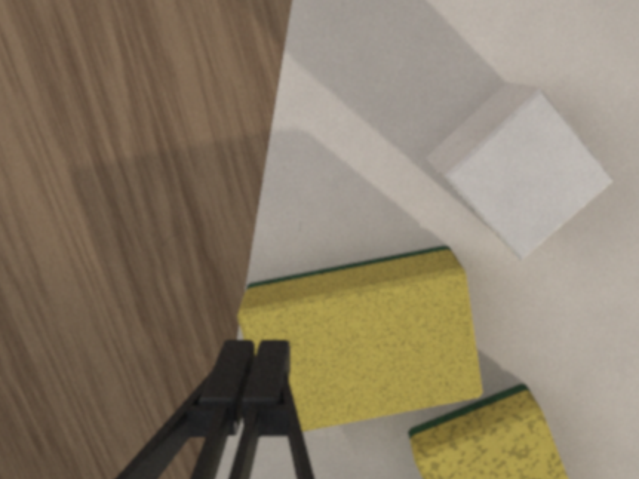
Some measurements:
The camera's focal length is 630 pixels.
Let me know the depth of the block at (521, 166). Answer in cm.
22.3 cm
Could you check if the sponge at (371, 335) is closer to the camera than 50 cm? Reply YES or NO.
YES
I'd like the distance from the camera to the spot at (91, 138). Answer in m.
0.268 m
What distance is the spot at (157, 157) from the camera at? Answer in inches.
10.6 in
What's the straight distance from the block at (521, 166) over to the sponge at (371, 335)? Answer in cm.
8.9 cm
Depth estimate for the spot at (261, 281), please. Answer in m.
0.283 m
